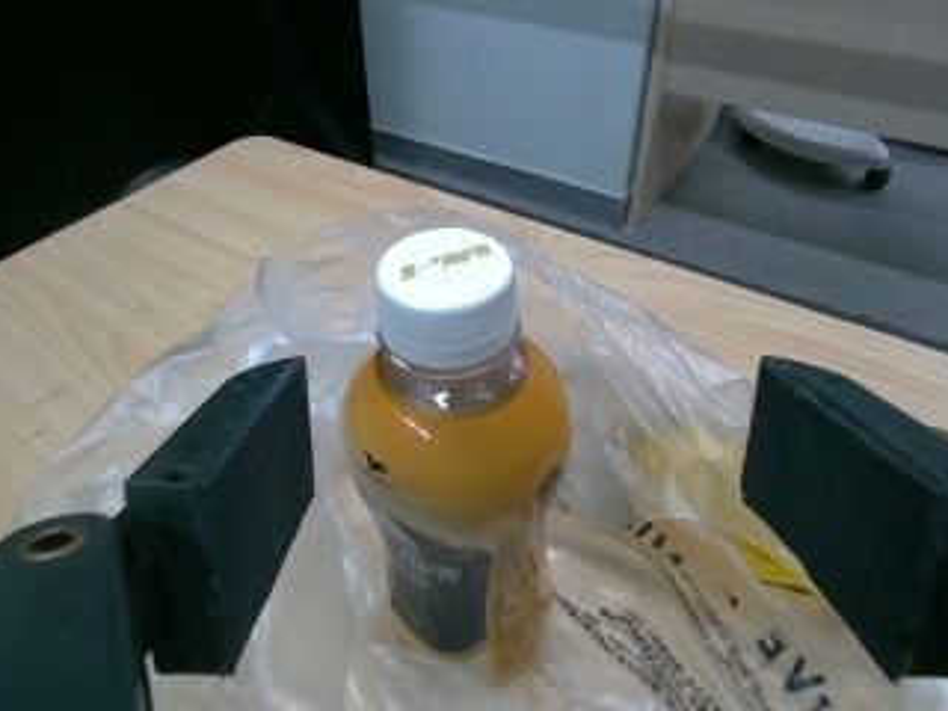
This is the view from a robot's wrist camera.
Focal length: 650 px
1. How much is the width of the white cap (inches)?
approx. 1.1 in
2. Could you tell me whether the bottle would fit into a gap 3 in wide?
yep
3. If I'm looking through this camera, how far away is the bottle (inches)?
approx. 5.6 in
